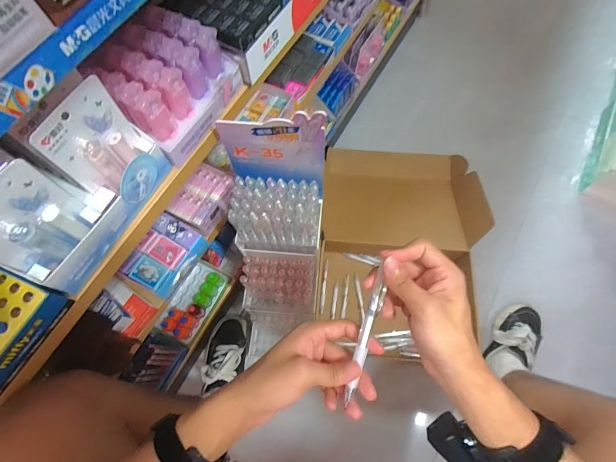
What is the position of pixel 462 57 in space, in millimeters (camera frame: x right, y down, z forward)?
(510, -574, 1096)

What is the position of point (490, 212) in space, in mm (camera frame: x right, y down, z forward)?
(440, -45, 801)

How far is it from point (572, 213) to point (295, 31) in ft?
2.907

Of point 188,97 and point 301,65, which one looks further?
point 301,65

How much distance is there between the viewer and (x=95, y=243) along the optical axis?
347 mm

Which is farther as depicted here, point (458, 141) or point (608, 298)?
point (458, 141)

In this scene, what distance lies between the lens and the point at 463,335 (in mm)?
281

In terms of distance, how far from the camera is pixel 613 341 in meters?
0.778

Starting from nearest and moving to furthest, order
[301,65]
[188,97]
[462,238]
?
[188,97] < [301,65] < [462,238]

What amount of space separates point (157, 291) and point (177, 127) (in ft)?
0.803

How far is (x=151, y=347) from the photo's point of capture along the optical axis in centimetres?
55.8

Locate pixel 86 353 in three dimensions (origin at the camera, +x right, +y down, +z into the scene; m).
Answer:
(-0.294, 0.162, 0.440)

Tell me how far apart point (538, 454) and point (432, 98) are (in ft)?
3.626

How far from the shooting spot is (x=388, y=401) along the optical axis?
73.8cm

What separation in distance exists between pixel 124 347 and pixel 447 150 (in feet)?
3.462

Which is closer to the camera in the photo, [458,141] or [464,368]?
[464,368]

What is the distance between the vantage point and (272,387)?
0.283 m

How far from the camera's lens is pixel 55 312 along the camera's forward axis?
33.5cm

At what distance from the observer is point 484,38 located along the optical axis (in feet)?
3.494

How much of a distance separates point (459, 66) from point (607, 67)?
0.460 m

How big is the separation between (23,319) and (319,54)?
2.107ft

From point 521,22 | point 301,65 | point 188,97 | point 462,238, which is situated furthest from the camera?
point 521,22

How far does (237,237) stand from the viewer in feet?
1.795
